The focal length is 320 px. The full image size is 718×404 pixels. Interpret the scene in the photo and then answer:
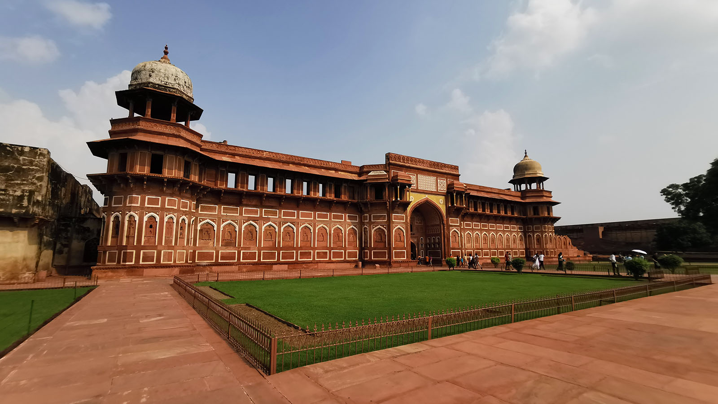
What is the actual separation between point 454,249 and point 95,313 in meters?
29.6

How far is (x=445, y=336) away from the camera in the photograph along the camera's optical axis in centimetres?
632

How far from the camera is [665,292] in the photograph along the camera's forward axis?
12.8 meters

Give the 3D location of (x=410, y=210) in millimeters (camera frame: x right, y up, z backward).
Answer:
(4787, -808, -29750)

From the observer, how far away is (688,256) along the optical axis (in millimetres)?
36219

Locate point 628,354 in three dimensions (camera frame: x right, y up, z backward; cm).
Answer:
(429, -242, -512)

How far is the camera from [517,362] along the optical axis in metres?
4.66

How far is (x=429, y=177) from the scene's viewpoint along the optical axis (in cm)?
3152

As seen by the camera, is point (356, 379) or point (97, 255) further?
point (97, 255)

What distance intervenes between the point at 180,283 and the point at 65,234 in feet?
44.8

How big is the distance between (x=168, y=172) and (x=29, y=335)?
13.9m

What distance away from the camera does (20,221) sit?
636 inches

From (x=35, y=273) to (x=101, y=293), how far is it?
8887 mm

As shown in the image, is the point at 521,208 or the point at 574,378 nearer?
the point at 574,378

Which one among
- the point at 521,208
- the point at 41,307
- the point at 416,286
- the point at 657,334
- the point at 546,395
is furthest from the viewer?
the point at 521,208

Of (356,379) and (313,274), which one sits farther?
(313,274)

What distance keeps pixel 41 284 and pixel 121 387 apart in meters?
16.5

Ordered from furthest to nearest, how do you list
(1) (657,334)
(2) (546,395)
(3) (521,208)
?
(3) (521,208) → (1) (657,334) → (2) (546,395)

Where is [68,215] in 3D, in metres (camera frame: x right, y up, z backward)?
(-18.27, -0.86, -20.28)

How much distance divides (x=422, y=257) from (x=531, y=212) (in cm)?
1733

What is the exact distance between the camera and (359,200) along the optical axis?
28.3m

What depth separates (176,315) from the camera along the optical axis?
8156 millimetres

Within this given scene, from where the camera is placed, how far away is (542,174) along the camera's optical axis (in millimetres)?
39281
